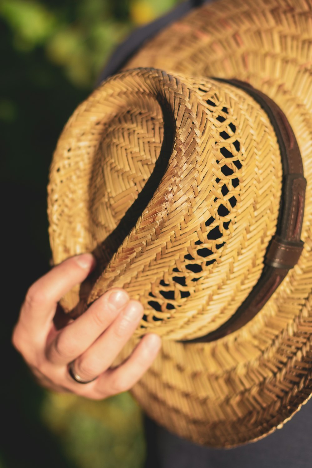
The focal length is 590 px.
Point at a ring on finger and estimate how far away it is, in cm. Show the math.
Pixel: (76, 375)
Endpoints: (68, 367), (89, 382)
Size in pixels = √((89 − 68)² + (382 − 367)²) = 26 px
Real size ≈ 1.9 cm
Distance = focal length × real size / size in pixels = 590 × 1.9 / 26 = 43.1 cm
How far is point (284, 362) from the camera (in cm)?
41.0
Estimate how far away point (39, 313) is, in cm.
43.4
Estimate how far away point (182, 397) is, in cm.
46.9
